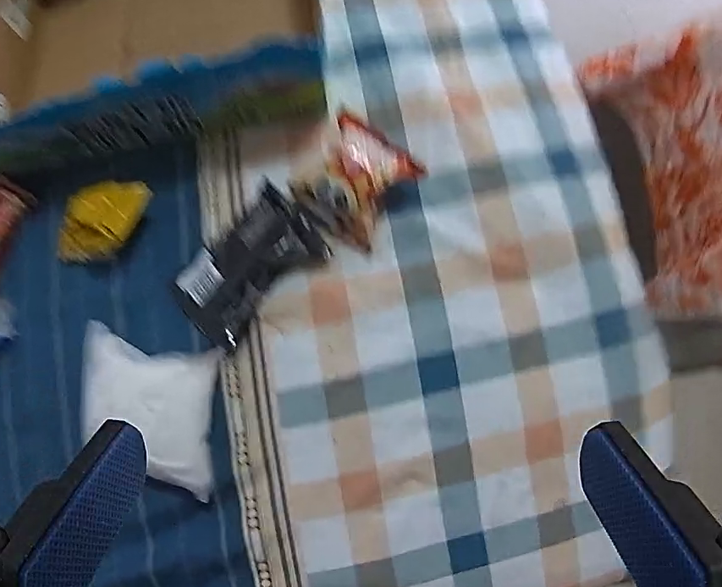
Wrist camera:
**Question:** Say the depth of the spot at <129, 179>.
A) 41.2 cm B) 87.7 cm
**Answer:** A

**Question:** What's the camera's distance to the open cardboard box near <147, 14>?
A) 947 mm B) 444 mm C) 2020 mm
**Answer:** B

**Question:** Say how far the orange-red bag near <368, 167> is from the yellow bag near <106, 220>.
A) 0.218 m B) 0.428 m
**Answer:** A

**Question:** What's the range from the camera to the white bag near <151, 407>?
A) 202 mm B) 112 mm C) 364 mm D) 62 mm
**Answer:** C

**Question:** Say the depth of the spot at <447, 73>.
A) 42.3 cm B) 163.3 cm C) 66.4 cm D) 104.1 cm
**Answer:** A

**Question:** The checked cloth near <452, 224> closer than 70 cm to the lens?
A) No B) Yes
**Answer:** B

